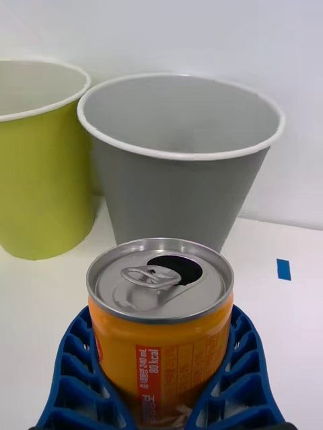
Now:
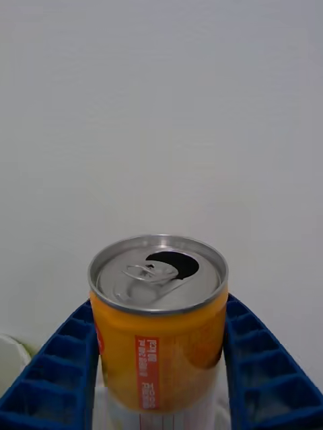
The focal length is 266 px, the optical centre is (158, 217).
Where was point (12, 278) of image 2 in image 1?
out of view
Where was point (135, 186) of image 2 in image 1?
out of view
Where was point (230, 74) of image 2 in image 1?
out of view
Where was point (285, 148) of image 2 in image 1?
out of view
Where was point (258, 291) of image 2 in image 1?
out of view
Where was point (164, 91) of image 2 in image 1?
out of view
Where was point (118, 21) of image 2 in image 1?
out of view
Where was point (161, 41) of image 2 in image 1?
out of view
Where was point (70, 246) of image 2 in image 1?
out of view
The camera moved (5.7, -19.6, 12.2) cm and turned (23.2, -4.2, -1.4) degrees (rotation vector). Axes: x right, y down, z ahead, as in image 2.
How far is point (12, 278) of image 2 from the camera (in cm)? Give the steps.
Match in image 1: out of view, so can't triangulate
Depth by eye ≈ 26.8 cm
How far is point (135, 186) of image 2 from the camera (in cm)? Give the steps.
Match in image 1: out of view, so can't triangulate
Depth by eye ≈ 21.0 cm
